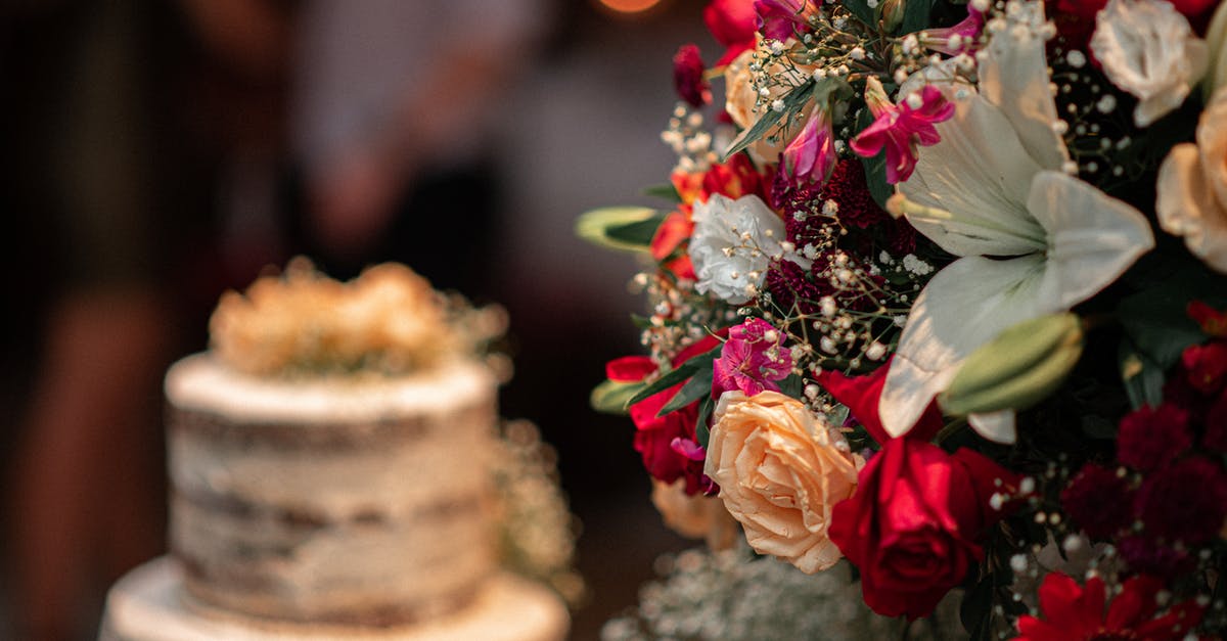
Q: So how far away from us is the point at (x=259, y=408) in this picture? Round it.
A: 105 cm
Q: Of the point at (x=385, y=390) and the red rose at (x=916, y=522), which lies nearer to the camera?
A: the red rose at (x=916, y=522)
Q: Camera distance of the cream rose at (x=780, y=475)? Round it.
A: 67 cm
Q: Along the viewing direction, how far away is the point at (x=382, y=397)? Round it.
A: 107 cm
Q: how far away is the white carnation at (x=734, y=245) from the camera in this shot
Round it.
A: 73 cm
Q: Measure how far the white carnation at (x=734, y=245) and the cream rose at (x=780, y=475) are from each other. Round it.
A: 11 cm
